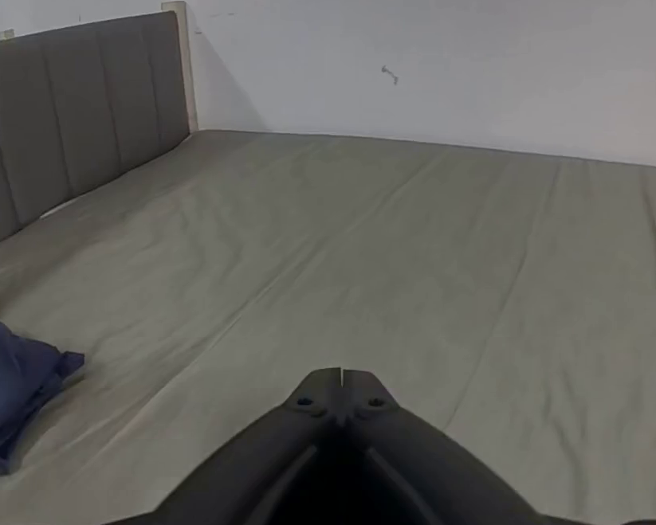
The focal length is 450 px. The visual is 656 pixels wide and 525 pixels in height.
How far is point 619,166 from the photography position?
3.025 feet

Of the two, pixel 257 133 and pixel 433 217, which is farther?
pixel 257 133

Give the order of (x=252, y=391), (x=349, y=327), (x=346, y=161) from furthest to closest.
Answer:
(x=346, y=161), (x=349, y=327), (x=252, y=391)

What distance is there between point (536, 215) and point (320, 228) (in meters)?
0.374

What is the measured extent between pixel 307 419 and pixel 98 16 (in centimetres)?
154.0

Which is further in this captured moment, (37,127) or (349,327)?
(37,127)

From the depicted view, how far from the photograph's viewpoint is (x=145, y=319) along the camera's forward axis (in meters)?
0.533

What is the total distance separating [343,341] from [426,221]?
31.2cm

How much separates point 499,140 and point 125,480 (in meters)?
1.030

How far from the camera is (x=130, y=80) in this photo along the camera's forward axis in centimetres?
95.0

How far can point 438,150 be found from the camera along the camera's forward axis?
3.360 feet

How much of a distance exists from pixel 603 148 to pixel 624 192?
223 mm

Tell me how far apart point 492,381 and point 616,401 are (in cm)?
13.2

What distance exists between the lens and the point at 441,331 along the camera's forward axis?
50.6 cm

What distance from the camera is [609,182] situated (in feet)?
2.747

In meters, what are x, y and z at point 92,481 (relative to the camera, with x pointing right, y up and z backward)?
(-0.202, -0.199, -0.340)

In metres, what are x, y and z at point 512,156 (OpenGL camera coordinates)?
(0.430, 0.237, -0.977)

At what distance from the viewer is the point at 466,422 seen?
39.7cm

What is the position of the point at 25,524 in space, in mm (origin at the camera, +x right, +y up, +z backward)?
(-248, -231, -289)

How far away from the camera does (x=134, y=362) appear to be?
469 mm

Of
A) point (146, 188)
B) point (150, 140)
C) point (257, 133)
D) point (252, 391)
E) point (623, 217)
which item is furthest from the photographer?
point (257, 133)

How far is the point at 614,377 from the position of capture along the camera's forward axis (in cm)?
41.5

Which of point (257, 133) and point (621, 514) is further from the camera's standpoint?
point (257, 133)
